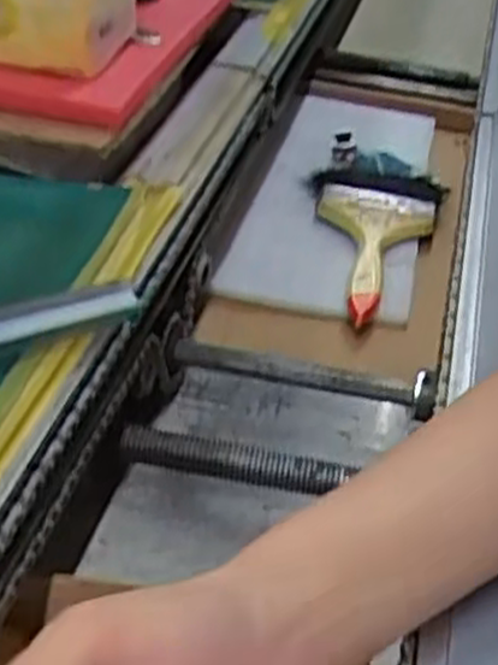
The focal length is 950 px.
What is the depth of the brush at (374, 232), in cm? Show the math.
Opposite edges: (358, 171), (358, 331)
Actual size across the line of sight: about 12.3 cm
Size in pixels = 331 - 171 = 160 px
Distance from the camera = focal length * actual size / size in pixels = 950 * 12.3 / 160 = 73.0 cm
